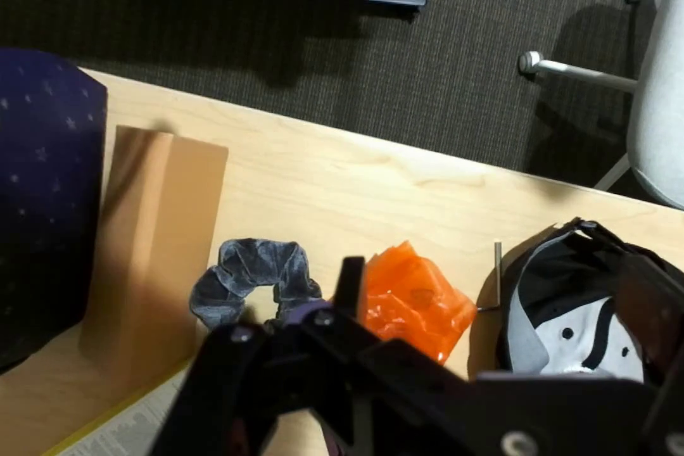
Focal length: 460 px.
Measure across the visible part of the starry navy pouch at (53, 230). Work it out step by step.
Real size ~ 18.2 cm
Opposite edges: (53, 55), (53, 338)
Size in the image = 338 - 55 = 283 px
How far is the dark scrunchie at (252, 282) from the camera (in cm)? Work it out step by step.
Real size ~ 8.0 cm
Opposite edges: (193, 287), (309, 275)
Size in the image = sqrt((309 - 193)**2 + (287 - 275)**2) = 117 px
Depth = focal length * real size / size in the image = 460 * 8.0 / 117 = 31.5 cm
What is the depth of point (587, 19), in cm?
118.8
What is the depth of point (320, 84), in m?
1.090
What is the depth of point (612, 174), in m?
1.114
